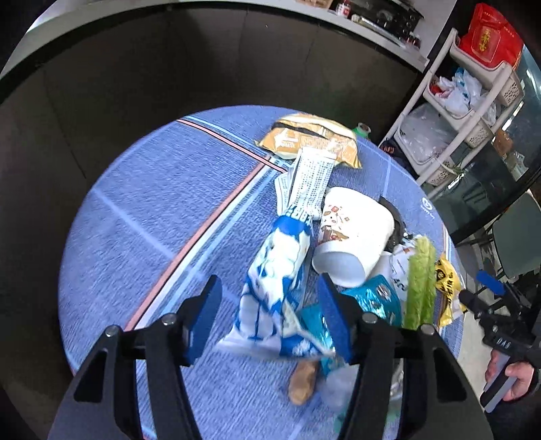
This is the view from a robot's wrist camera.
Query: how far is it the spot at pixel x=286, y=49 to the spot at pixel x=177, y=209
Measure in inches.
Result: 35.0 inches
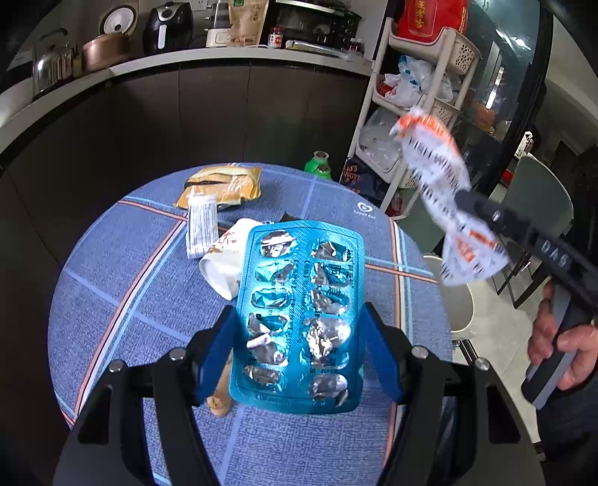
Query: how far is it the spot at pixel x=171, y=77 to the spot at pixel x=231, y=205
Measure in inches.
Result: 32.2 inches
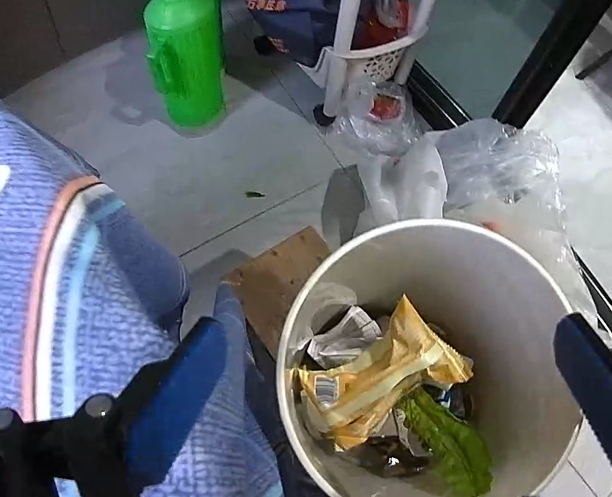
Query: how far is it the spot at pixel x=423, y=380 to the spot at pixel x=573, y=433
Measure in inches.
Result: 5.6 inches
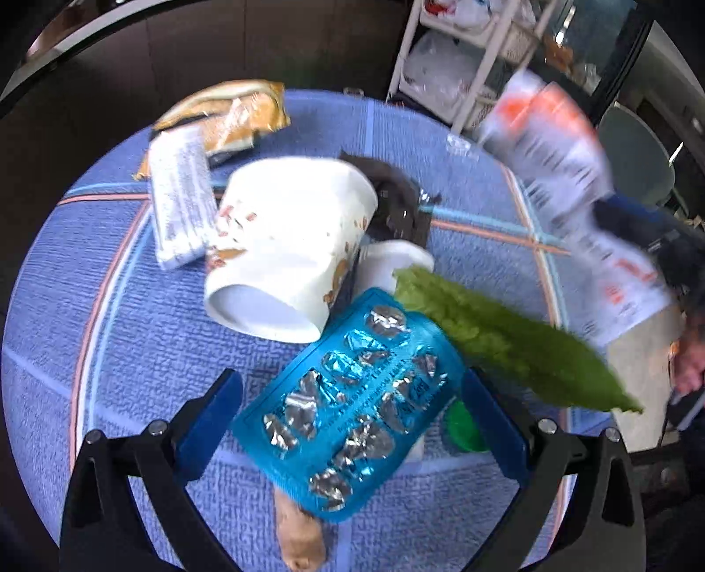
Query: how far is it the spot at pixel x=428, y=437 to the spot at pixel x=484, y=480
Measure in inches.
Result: 1.9 inches
